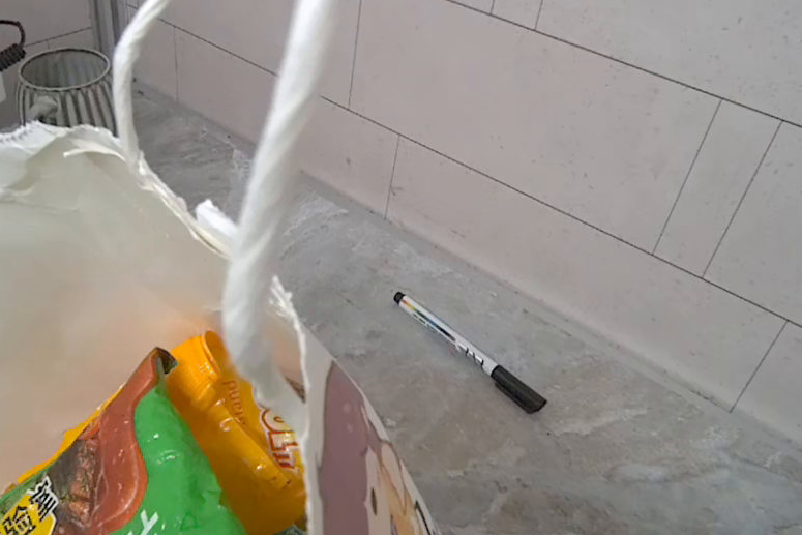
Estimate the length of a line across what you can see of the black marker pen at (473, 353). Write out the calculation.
True size ≈ 13.8 cm
Edge pixels: (399, 292), (539, 408)
Size in the image = √((539 − 399)² + (408 − 292)²) = 182 px
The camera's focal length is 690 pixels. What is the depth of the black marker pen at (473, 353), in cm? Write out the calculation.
Depth = focal length × true size / size in the image = 690 × 13.8 / 182 = 52.3 cm
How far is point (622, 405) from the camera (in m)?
0.51
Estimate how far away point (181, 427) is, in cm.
20.3
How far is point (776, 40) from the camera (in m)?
0.43
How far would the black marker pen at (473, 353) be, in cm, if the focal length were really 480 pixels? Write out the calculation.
Depth = focal length × true size / size in the image = 480 × 13.8 / 182 = 36.4 cm
